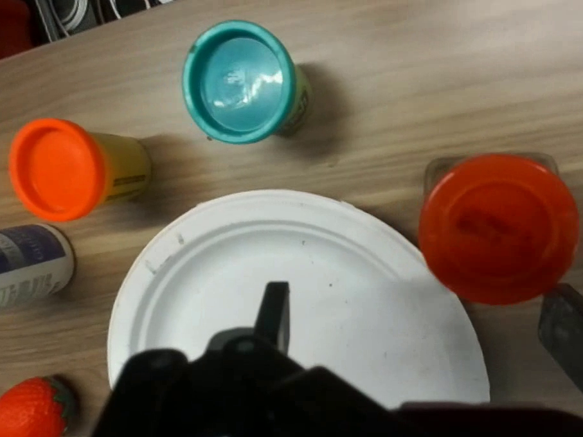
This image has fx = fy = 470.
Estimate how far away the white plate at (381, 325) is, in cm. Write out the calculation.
Actual span ~ 18.6 cm
Opposite edges: (124, 281), (464, 309)
Span in pixels = sqrt((464 - 124)**2 + (309 - 281)**2) = 341 px
Depth = focal length * actual span / span in pixels = 470 * 18.6 / 341 = 25.6 cm
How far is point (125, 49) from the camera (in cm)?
26.9
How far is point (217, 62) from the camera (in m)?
0.205
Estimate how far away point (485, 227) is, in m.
0.133
